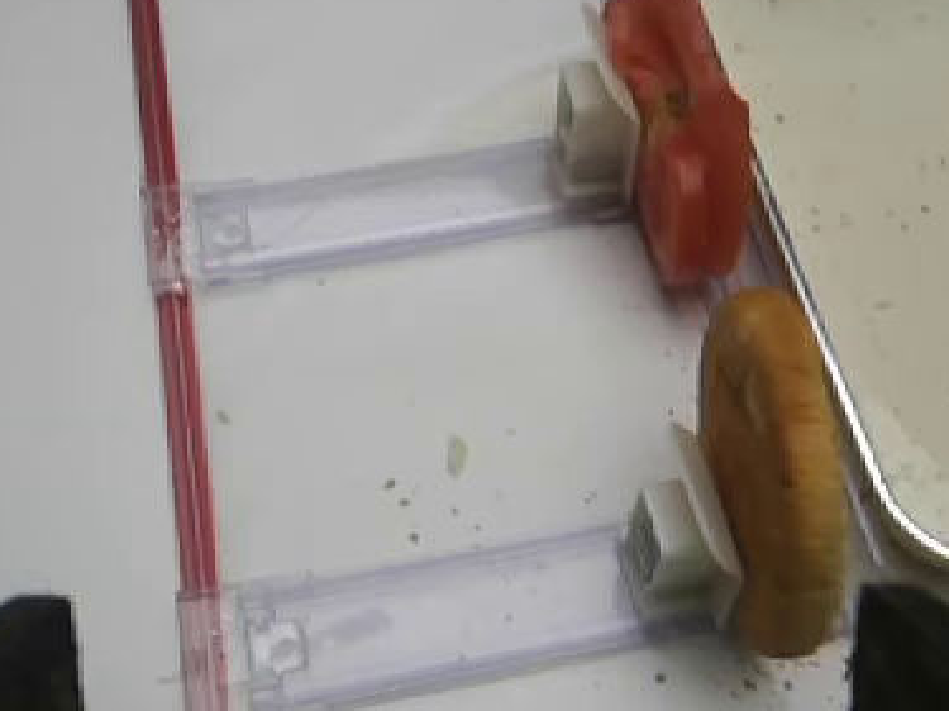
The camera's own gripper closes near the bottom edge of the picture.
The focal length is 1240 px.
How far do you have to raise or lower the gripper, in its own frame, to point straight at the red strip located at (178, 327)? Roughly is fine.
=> Down by 5 centimeters.
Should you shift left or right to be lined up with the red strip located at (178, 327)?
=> Left.
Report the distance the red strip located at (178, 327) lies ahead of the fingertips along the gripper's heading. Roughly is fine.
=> About 26 centimeters.
